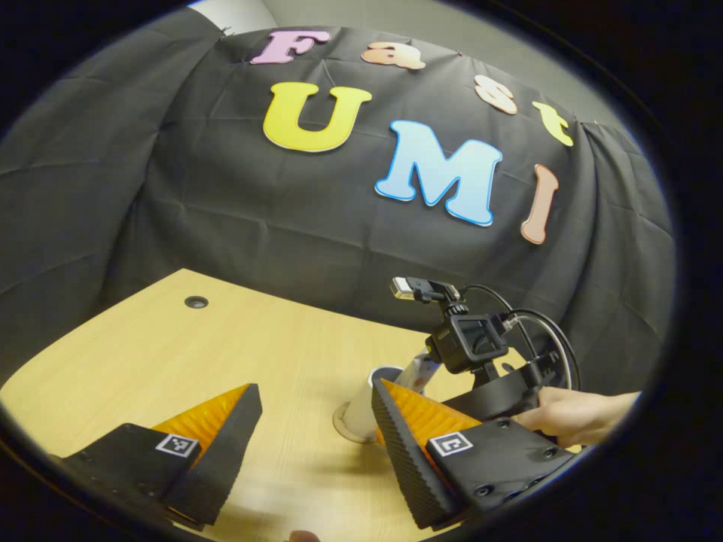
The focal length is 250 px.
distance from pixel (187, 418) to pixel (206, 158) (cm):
97.3
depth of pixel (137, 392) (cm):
20.4
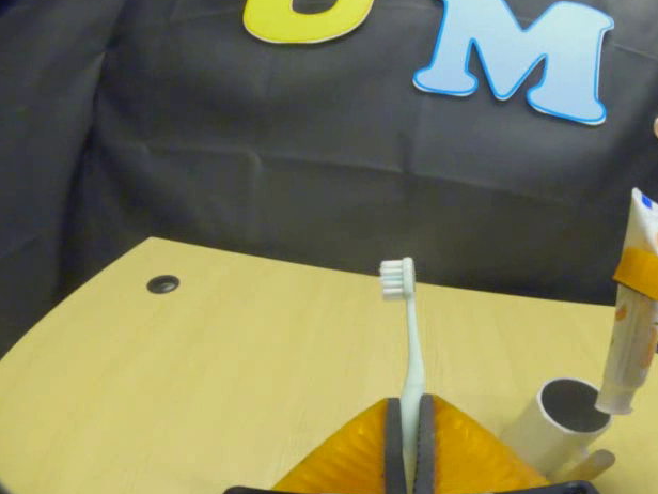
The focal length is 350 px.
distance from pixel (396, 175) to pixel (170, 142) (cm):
61.2
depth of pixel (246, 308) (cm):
56.6
